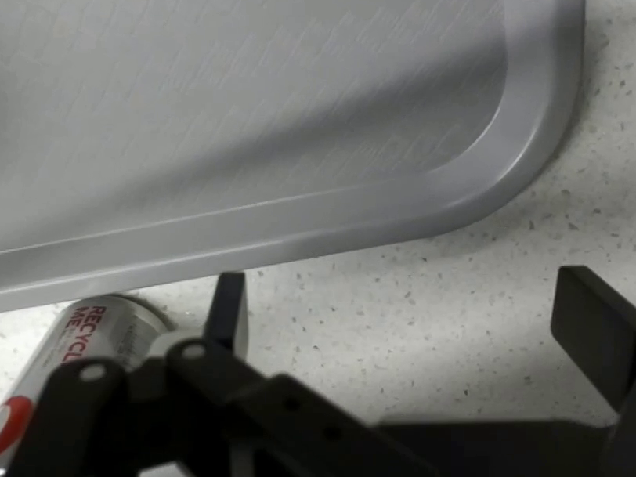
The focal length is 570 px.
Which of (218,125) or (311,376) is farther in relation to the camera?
(311,376)

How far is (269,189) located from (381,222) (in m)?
0.05

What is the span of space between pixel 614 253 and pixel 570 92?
87 millimetres

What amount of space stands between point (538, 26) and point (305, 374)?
181mm

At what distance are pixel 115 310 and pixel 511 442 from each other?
189 mm

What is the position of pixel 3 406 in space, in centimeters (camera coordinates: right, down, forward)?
(-11.2, 6.0, 20.1)

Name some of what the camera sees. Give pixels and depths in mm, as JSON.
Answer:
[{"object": "silver can", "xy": [89, 336], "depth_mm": 224}]

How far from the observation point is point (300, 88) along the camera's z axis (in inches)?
8.18

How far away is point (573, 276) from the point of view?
5.85 inches

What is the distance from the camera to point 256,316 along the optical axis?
0.860 ft

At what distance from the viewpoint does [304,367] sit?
278 mm

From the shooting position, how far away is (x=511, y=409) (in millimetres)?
295

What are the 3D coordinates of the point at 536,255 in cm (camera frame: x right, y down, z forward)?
(9.4, 0.7, 25.1)

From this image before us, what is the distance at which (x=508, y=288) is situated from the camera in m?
0.26

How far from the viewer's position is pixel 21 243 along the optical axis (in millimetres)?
236

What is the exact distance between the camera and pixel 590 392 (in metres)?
0.29

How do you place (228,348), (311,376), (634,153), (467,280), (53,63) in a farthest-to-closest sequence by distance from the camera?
1. (311,376)
2. (467,280)
3. (634,153)
4. (53,63)
5. (228,348)

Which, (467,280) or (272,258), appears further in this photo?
(467,280)
